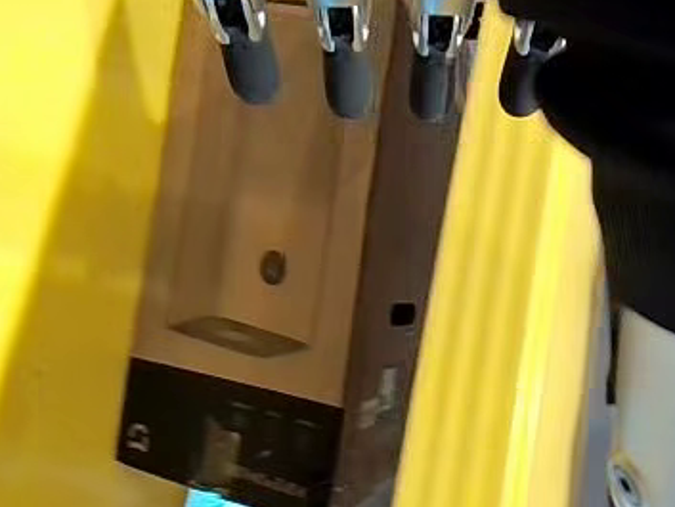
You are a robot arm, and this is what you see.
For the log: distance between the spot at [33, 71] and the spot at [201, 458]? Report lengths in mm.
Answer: 348
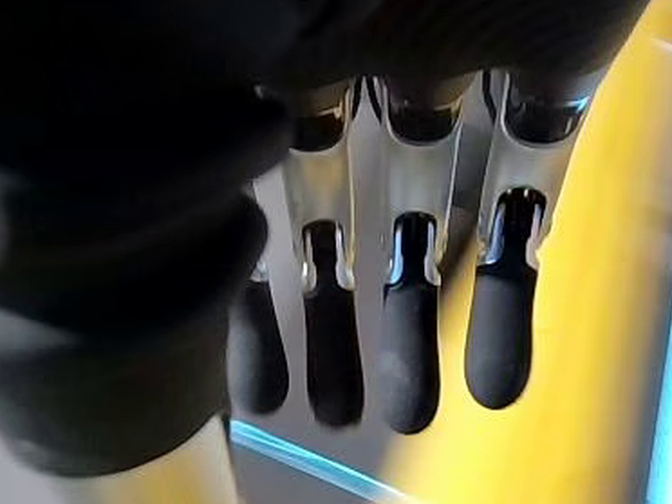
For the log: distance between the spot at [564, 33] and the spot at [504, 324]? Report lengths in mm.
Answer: 72
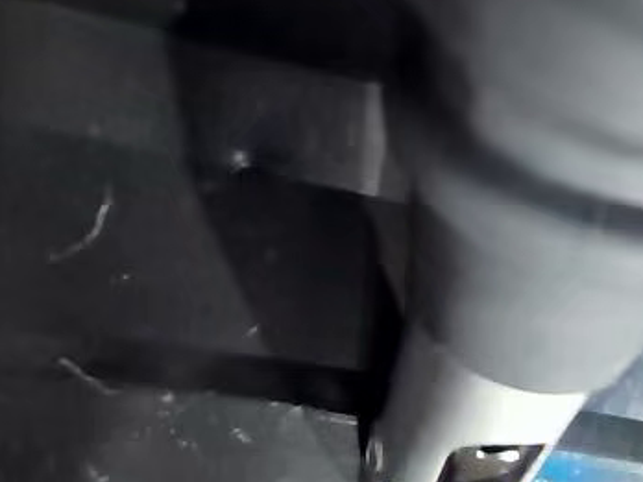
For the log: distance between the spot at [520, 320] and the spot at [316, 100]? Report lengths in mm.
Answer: 46
